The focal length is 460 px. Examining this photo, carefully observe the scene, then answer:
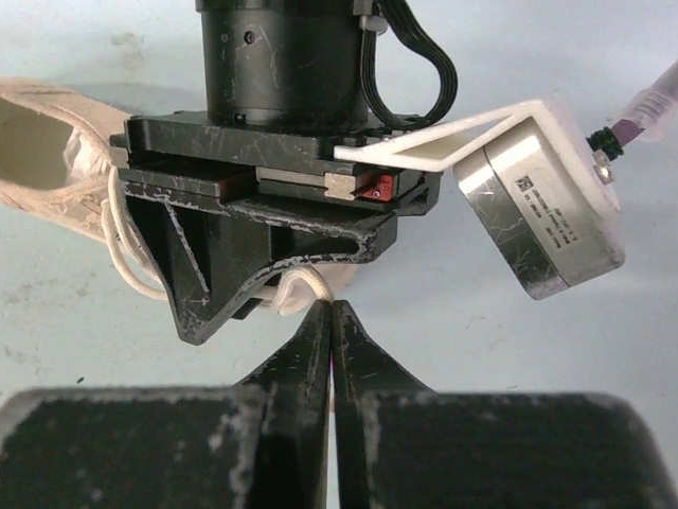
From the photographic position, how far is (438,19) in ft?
1.153

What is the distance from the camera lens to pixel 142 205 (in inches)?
6.63

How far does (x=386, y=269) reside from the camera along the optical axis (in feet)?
1.136

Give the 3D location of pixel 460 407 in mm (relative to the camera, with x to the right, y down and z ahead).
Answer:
(9, 11, 34)

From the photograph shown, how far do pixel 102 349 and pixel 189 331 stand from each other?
0.142 m

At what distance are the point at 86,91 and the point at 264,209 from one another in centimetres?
23.6

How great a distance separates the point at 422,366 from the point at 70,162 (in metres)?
0.275

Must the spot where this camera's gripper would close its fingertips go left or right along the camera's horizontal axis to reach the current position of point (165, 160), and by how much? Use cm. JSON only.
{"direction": "left", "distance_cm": 5.7}

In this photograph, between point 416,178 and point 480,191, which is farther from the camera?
point 416,178

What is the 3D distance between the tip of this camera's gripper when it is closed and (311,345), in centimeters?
4.6

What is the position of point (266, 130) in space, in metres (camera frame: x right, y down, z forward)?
(-0.021, -0.035, 0.129)

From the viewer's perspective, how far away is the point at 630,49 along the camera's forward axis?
0.391m

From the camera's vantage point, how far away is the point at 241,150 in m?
0.133

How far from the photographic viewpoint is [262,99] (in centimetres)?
13.7

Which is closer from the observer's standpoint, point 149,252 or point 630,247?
point 149,252

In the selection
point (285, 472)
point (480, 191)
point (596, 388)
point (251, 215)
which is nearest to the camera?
point (285, 472)

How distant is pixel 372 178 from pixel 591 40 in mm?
360

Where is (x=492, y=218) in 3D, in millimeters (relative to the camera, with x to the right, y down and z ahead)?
(40, -9, 120)

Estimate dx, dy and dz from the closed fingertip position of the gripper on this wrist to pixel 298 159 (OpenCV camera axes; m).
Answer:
(-0.008, -0.044, -0.023)

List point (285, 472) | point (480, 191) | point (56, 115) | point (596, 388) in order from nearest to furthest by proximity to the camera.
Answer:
1. point (285, 472)
2. point (480, 191)
3. point (56, 115)
4. point (596, 388)

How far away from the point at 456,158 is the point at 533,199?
0.86 inches

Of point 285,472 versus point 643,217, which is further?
point 643,217

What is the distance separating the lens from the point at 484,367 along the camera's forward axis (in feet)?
1.202

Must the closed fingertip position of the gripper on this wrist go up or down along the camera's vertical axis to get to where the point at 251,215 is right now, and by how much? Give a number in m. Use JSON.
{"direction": "up", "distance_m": 0.030}

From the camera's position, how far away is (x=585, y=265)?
0.117 meters

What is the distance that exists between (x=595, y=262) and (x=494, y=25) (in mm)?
313

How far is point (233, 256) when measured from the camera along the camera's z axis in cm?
16.7
